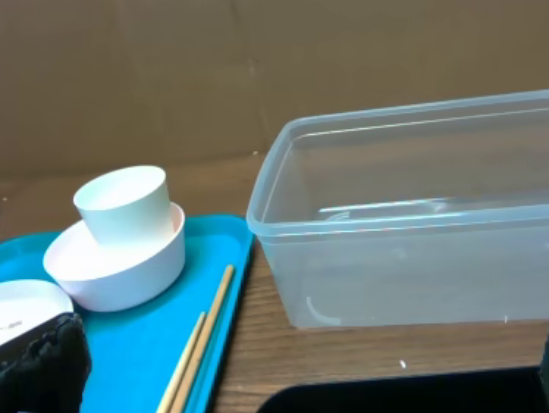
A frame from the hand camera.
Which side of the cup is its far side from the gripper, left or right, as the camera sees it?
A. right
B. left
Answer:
B
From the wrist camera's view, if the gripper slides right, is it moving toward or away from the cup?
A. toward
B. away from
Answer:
B
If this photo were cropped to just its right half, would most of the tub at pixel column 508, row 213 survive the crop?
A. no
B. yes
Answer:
B
